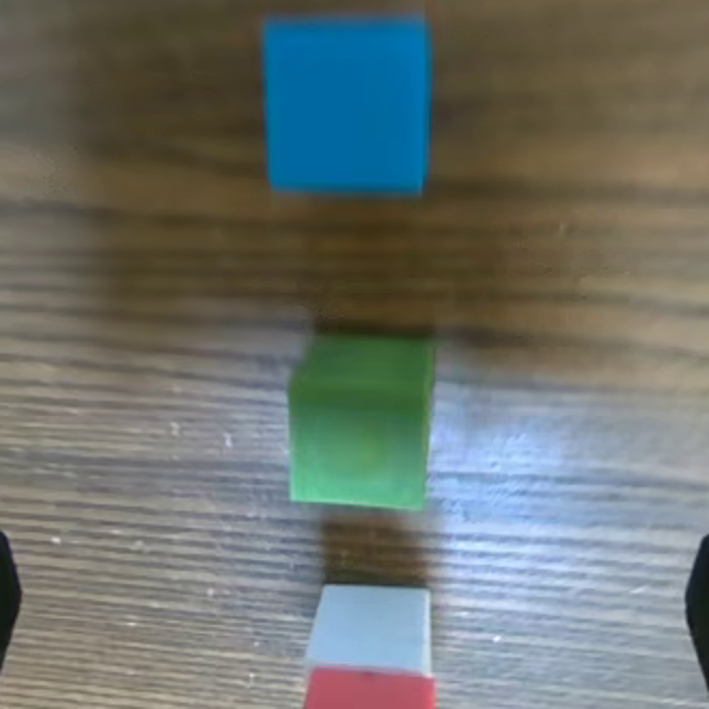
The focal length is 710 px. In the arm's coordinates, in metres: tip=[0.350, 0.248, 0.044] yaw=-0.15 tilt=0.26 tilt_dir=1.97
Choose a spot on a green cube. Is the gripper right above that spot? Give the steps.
Green cube: pixel (358, 423)
Where the gripper would land: (377, 449)
Error right in the picture ~ -0.004 m
Error up in the picture ~ 0.005 m
Picture right, in the arm's axes = (cos(yaw), sin(yaw)) = (cos(-0.15), sin(-0.15)) = (0.989, -0.149)
Picture up, in the arm's axes = (-sin(yaw), cos(yaw)) = (0.149, 0.989)
Move = error right * picture right + error up * picture up = -0.004 * (0.989, -0.149) + 0.005 * (0.149, 0.989) = (-0.003, 0.006) m
New position = tip + move = (0.350, 0.248) + (-0.003, 0.006) = (0.347, 0.254) m
Distance to move = sqrt((-0.003)**2 + 0.006**2) = 0.007 m
Lined up (within 0.02 m)? 0.007 < 0.02, so yes
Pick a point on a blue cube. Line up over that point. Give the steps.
Blue cube: pixel (348, 106)
Where the gripper would land: (377, 449)
Error right in the picture ~ -0.007 m
Error up in the picture ~ 0.060 m
Picture right, in the arm's axes = (cos(yaw), sin(yaw)) = (cos(-0.15), sin(-0.15)) = (0.989, -0.149)
Picture up, in the arm's axes = (-sin(yaw), cos(yaw)) = (0.149, 0.989)
Move = error right * picture right + error up * picture up = -0.007 * (0.989, -0.149) + 0.060 * (0.149, 0.989) = (0.002, 0.060) m
New position = tip + move = (0.350, 0.248) + (0.002, 0.060) = (0.352, 0.308) m
Distance to move = sqrt(0.002**2 + 0.060**2) = 0.060 m
Lined up already (within 0.02 m)? 0.060 >= 0.02, so no
